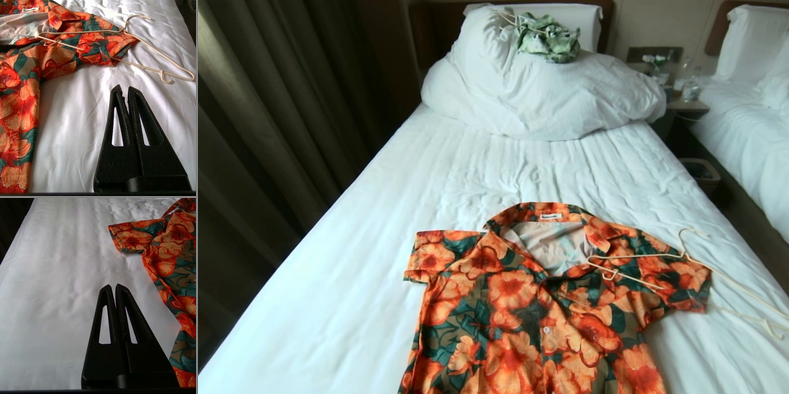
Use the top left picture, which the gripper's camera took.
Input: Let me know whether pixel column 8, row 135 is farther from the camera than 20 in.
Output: No.
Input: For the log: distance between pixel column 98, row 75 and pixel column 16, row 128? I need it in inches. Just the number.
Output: 7.4
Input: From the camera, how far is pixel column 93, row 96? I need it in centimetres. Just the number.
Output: 34.9
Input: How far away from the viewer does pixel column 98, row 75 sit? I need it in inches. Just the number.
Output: 15.1
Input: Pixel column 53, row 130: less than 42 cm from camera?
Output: Yes.
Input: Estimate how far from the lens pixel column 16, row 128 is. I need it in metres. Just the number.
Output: 0.310
